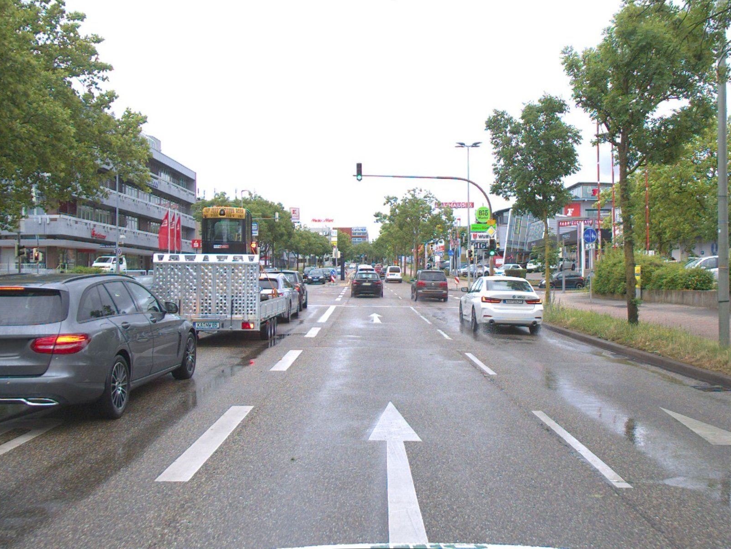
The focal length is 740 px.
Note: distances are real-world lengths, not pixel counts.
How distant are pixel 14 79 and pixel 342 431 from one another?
14.5m

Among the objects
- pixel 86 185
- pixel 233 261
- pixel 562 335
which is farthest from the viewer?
pixel 86 185

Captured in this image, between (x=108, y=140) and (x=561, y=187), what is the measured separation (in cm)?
1680

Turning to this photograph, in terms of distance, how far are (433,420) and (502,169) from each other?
2026 centimetres

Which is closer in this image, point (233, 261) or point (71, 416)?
point (71, 416)

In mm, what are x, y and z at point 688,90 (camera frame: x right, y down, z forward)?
(7367, -3992, 16554)

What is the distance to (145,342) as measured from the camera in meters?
8.52

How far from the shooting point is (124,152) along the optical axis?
28556 millimetres

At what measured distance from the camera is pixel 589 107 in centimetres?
1618

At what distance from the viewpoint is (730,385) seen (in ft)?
34.0

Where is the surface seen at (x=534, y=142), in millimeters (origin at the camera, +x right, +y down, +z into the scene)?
(5631, -4189, 24353)

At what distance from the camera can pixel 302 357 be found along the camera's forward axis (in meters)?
13.2

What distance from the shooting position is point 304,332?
18.8 m

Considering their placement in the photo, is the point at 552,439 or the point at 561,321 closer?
the point at 552,439

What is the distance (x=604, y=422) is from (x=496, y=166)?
20073 mm

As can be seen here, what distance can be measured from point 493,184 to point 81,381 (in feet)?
68.5

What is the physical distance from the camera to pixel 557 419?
7855 millimetres

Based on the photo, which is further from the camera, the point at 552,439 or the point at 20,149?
the point at 20,149

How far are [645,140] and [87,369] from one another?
13.5 meters

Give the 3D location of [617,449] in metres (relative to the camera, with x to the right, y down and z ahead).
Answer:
(2.27, 1.49, 6.57)

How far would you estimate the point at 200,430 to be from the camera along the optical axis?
23.7 ft

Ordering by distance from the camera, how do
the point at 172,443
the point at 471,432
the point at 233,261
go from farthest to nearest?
the point at 233,261, the point at 471,432, the point at 172,443

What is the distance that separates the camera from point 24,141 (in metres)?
21.4
